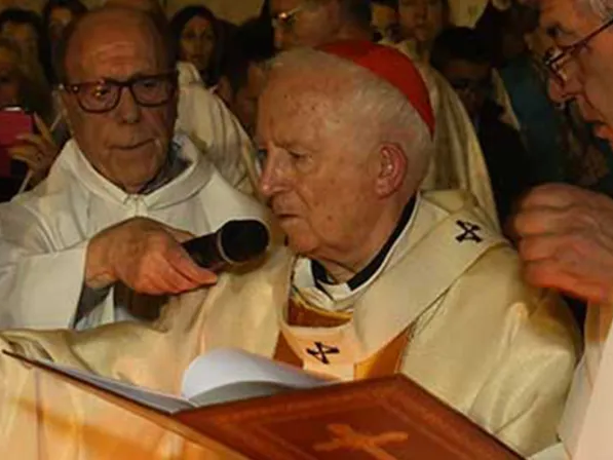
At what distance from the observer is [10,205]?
13.6 feet

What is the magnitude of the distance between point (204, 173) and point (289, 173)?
1.14 m

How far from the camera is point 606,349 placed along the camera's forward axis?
92.9 inches

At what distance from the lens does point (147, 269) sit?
3251 millimetres

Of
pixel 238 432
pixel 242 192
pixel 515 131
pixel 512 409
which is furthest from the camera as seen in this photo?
pixel 515 131

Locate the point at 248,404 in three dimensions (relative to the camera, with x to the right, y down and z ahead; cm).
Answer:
(-7, 21, 217)

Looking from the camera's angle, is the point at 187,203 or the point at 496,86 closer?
the point at 187,203

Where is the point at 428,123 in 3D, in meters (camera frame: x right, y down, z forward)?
(0.21, -0.18, 3.11)

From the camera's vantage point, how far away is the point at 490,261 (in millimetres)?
3128

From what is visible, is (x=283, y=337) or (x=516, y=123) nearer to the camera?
(x=283, y=337)

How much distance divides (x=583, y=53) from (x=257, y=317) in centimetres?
103

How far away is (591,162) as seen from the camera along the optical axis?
5390 mm

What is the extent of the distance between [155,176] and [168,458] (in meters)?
1.08

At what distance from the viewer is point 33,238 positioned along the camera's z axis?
4076 mm

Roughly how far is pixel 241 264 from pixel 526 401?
2.16 ft

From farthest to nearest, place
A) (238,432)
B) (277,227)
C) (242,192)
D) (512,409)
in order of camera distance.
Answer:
(242,192) > (277,227) > (512,409) > (238,432)

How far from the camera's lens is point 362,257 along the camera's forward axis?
3112 mm

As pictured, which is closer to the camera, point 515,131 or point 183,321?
point 183,321

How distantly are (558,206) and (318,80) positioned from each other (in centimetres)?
79

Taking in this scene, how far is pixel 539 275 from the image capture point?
2353mm

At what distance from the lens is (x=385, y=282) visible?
3086 mm

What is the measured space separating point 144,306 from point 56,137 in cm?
124

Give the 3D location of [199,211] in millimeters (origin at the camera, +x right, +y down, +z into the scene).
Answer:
(-246, -44, 4163)
